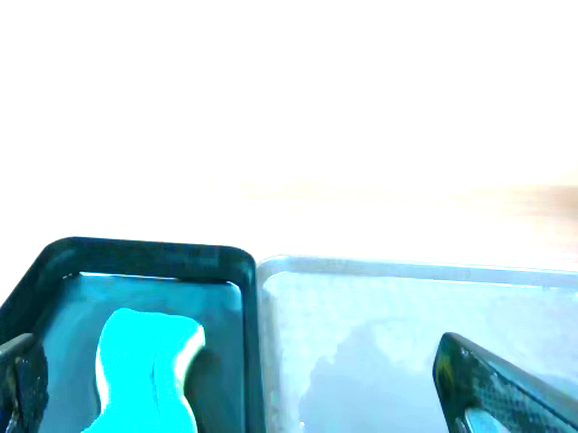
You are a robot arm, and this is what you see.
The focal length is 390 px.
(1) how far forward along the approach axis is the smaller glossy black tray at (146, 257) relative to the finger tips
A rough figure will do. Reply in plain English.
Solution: The smaller glossy black tray at (146, 257) is 23 cm ahead.
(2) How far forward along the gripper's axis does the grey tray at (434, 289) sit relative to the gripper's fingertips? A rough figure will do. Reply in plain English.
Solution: 25 cm along the approach axis.
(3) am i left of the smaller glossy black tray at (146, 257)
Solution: No.
